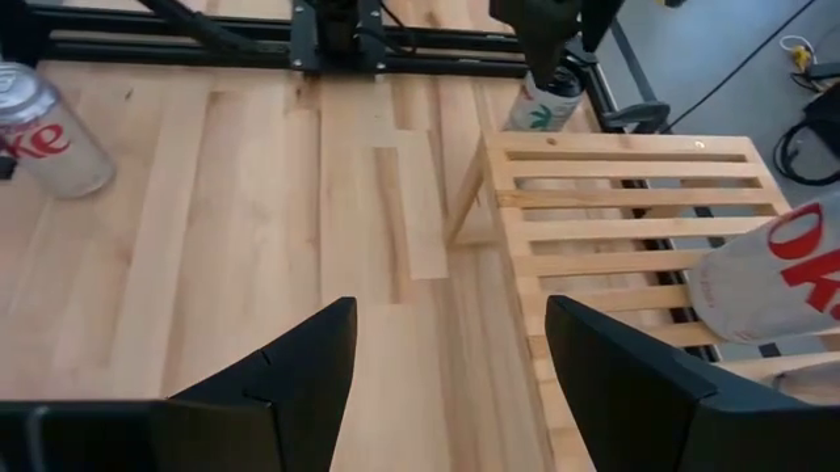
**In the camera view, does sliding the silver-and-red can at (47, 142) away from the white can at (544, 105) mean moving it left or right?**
left

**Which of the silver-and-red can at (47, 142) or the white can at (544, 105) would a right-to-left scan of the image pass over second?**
the silver-and-red can

